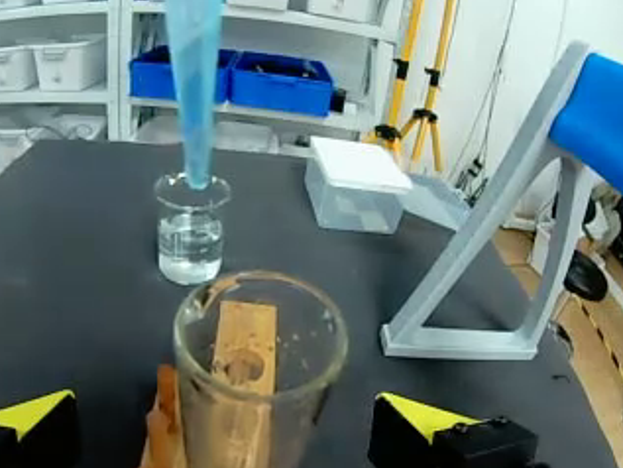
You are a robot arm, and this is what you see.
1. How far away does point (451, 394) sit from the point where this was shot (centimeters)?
30.5 cm
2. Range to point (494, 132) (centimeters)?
243.0 cm
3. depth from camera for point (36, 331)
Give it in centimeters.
26.7 cm
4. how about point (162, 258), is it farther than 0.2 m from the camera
yes
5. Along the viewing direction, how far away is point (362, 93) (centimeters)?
223.0 cm
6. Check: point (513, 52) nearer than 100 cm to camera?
no
